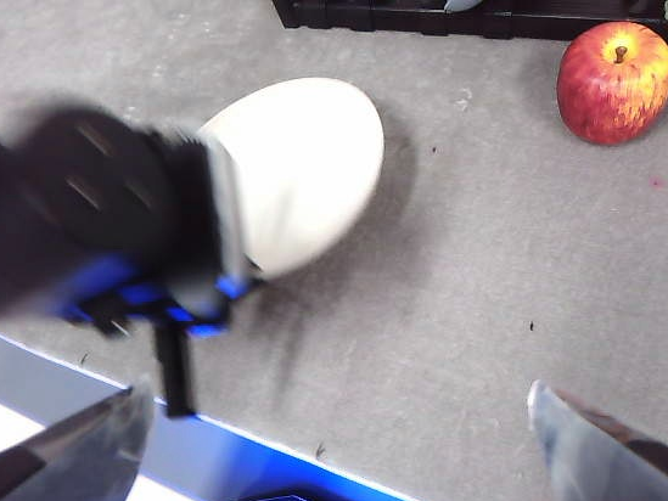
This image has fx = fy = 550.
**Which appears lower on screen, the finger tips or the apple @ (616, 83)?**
the finger tips

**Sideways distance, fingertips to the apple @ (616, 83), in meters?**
right: 0.168

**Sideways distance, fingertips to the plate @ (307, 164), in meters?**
left: 0.032

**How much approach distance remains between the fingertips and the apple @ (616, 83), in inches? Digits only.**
9.9

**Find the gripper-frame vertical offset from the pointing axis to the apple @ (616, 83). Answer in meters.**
up: 0.068

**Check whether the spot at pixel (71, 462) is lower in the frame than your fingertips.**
yes

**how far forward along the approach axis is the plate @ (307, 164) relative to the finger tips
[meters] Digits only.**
0.354

